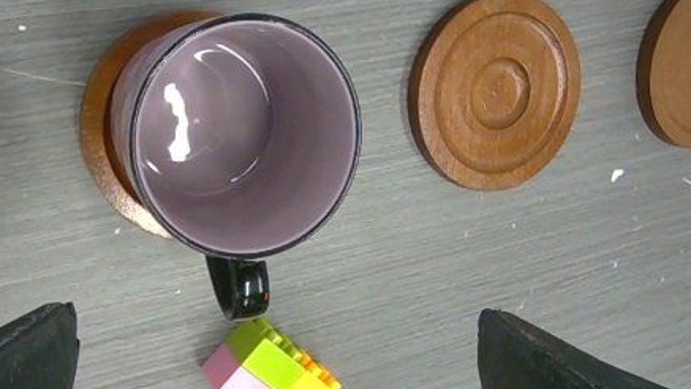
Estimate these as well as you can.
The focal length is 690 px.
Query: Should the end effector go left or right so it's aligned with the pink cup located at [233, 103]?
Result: left
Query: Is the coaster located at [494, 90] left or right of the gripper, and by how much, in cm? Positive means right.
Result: 12.0
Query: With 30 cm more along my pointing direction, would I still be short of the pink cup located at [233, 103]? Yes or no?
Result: no
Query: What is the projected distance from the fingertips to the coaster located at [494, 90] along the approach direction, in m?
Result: 0.227
